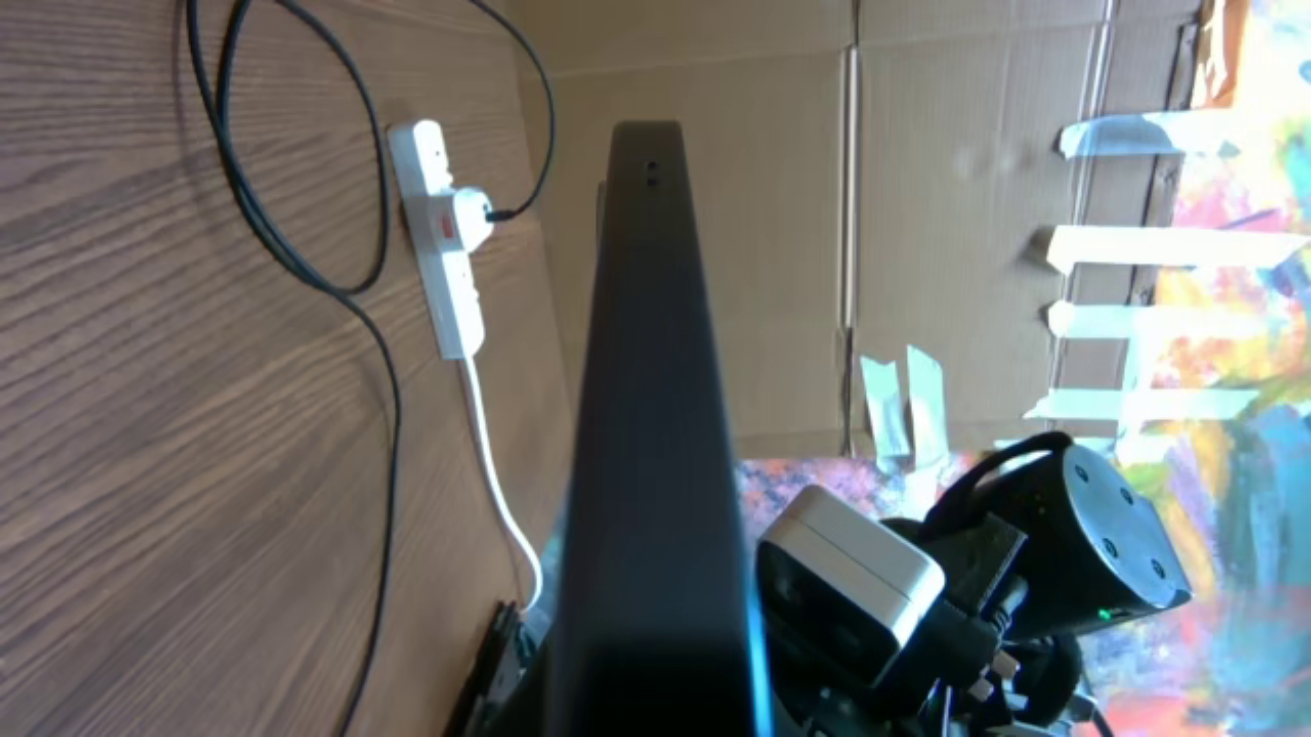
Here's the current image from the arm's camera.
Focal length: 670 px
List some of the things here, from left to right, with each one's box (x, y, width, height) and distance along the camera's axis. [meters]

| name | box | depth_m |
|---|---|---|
| white power plug | [389, 121, 105, 239] | 0.548 |
| cardboard sheet | [510, 0, 688, 457] | 0.905 |

